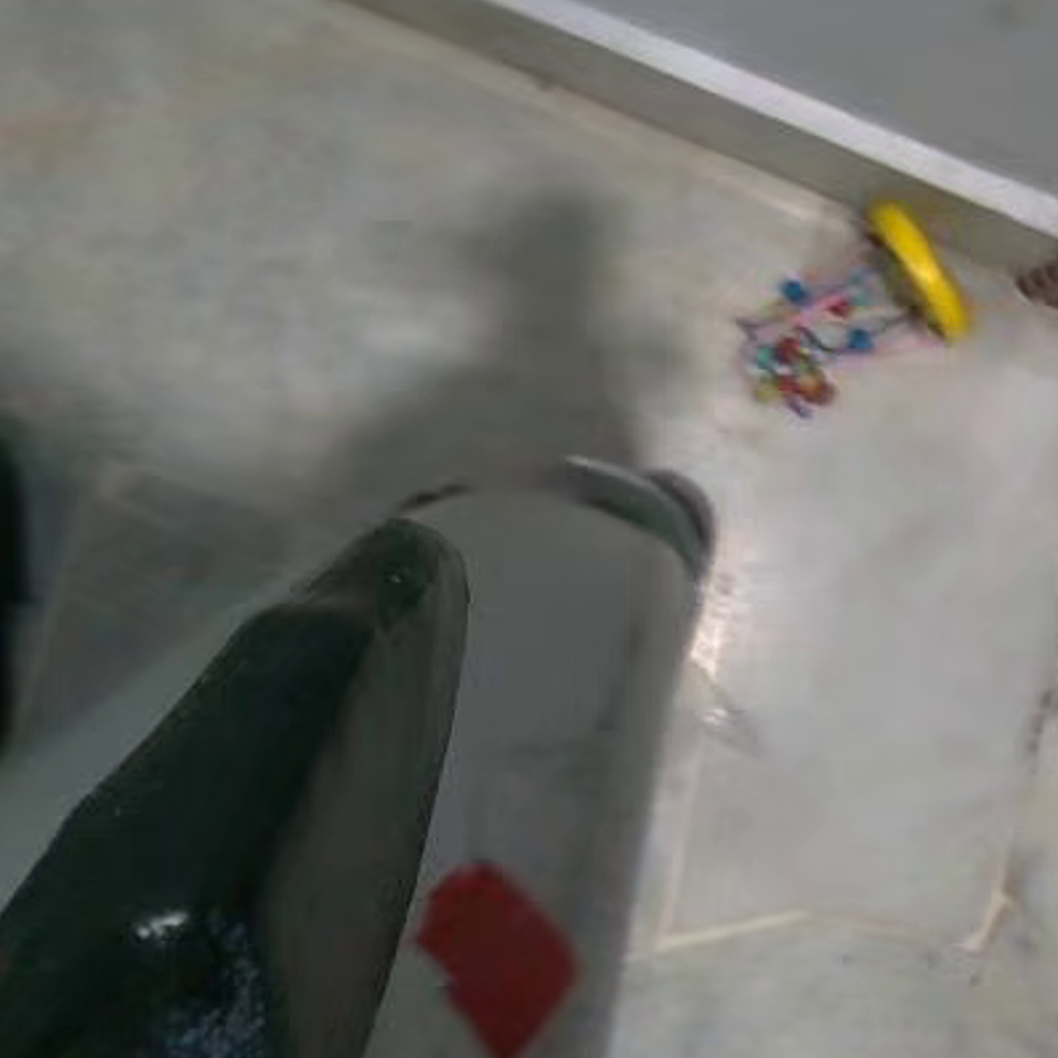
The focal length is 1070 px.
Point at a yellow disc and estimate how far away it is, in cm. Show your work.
Position in the image: (894, 227)
Edges: (876, 202), (961, 334)
Apparent size = sqrt((961 - 876)^2 + (334 - 202)^2) = 157 px
Actual size: about 8.3 cm
Depth = focal length * actual size / apparent size = 1070 * 8.3 / 157 = 56.6 cm
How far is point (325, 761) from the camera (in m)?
0.066
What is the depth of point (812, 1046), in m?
0.649
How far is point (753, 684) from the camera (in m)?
0.642
